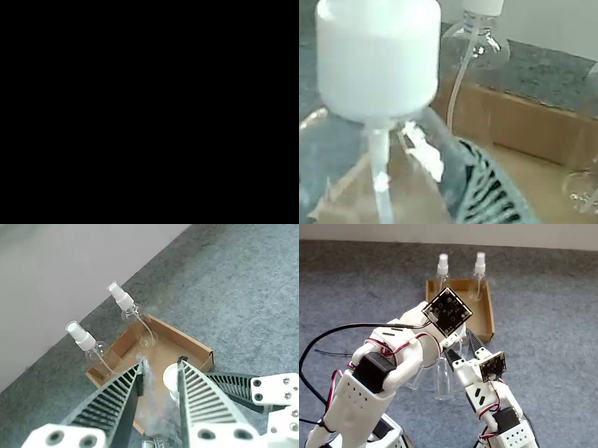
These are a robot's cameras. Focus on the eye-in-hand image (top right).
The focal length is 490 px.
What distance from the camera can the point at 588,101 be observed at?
0.959ft

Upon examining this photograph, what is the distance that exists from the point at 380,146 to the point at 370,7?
1.08 inches

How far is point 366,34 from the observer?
0.275ft

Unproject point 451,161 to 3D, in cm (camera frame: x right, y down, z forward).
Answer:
(0.0, 1.0, 10.3)

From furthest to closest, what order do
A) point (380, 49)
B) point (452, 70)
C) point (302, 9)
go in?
point (302, 9), point (452, 70), point (380, 49)

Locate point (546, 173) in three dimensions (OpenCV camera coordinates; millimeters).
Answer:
(62, 38, 335)

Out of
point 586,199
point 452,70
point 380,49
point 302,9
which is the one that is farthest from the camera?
point 302,9

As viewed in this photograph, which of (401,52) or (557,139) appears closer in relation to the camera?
(401,52)

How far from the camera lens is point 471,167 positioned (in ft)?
0.355

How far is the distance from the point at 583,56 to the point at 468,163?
1.281 ft

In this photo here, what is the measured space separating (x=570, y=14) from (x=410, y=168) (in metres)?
0.394

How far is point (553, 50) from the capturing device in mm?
480

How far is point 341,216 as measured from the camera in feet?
0.318

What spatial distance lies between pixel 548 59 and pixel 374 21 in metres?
0.396

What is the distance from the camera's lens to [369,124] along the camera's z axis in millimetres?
93

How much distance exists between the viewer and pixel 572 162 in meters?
0.334

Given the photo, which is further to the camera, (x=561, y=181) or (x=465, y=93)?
(x=561, y=181)

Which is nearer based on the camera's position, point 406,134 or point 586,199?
point 406,134

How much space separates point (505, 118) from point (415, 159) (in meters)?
0.246

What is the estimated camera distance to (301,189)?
0.098m

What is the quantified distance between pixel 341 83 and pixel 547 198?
248mm

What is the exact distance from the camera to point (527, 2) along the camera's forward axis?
0.468 meters

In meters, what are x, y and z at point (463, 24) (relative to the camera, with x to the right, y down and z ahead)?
(0.009, -0.050, 0.281)
